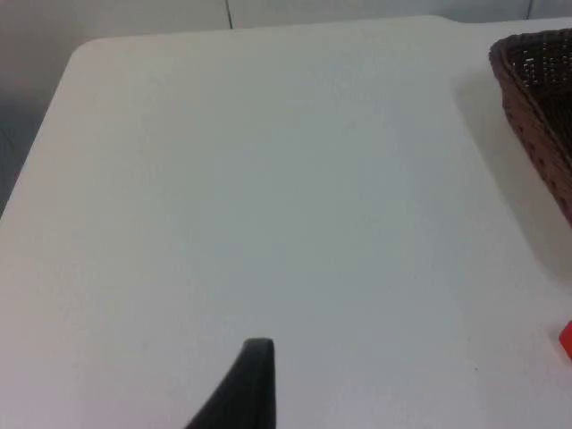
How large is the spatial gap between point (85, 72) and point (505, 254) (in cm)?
54.6

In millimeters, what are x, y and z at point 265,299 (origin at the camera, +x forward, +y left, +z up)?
(468, 20, -65)

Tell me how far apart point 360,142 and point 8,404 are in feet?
1.32

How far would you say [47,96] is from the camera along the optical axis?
2.648ft

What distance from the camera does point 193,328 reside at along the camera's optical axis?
45.6cm

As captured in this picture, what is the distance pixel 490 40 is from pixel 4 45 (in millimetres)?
634

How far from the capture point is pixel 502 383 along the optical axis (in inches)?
16.07

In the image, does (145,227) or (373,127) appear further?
(373,127)

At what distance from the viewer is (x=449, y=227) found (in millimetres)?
504

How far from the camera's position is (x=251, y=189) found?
1.814ft

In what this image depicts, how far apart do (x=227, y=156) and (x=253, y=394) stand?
48.2cm

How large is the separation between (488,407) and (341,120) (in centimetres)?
33.7

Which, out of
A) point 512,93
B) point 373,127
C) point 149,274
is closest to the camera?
point 149,274

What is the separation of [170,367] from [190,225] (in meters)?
0.14

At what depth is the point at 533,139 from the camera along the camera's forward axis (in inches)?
20.62

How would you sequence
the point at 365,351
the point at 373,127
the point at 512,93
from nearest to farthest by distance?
the point at 365,351, the point at 512,93, the point at 373,127

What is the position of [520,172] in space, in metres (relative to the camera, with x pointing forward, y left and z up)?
(0.541, -0.226, 0.051)

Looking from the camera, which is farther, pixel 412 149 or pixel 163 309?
pixel 412 149

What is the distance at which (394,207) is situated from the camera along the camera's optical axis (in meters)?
0.52

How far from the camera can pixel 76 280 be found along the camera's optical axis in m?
0.49

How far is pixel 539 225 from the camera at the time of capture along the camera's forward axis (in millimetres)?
498

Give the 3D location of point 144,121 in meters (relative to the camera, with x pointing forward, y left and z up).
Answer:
(0.634, 0.167, 0.119)

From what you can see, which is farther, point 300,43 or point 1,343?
point 300,43
